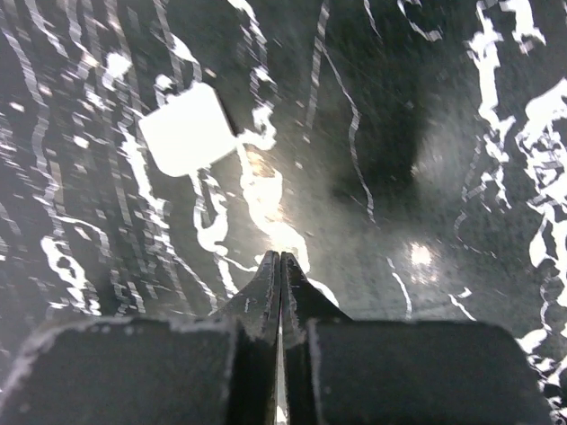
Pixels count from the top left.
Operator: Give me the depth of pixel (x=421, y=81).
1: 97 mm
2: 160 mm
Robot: 2
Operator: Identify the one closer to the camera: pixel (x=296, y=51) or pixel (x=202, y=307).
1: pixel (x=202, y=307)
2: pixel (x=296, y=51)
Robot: 2
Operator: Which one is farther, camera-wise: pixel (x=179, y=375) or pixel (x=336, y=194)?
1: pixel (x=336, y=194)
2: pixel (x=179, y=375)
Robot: 1
